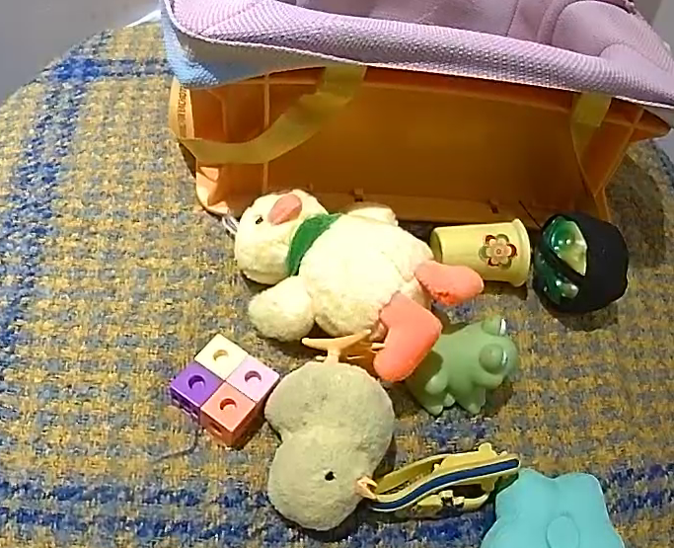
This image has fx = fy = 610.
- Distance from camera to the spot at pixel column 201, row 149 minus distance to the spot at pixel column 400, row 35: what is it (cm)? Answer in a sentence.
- Relative to the camera, the spot at pixel column 201, row 149 is deeper than the spot at pixel column 400, row 35 by 9.5 centimetres.
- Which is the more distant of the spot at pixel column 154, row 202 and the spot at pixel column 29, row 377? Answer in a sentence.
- Of the pair the spot at pixel column 154, row 202 and the spot at pixel column 29, row 377, the one farther out is the spot at pixel column 154, row 202.
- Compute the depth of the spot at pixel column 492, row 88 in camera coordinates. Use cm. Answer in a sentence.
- Seen from the camera, the spot at pixel column 492, row 88 lies at a depth of 31.8 centimetres.
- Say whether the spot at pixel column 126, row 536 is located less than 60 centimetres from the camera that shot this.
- yes
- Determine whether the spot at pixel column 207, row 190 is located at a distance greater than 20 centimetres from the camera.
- yes
